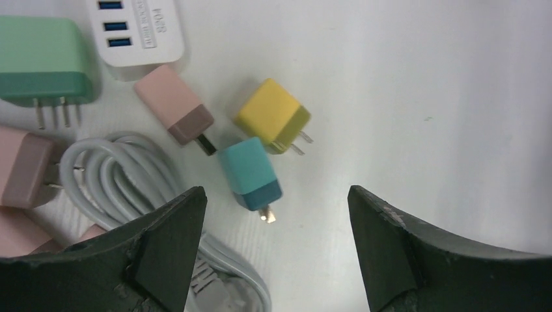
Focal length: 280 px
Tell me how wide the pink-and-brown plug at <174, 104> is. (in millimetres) I'd say 26 millimetres.
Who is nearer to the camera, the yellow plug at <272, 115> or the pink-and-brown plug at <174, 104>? That would be the pink-and-brown plug.
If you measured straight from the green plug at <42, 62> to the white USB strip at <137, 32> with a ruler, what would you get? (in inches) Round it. About 2 inches apart.
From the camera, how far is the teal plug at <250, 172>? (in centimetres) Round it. Looks like 19 centimetres.
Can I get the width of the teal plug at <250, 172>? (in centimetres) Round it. I'd say 3 centimetres.
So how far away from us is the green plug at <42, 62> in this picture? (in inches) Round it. The camera is 6 inches from the green plug at <42, 62>.
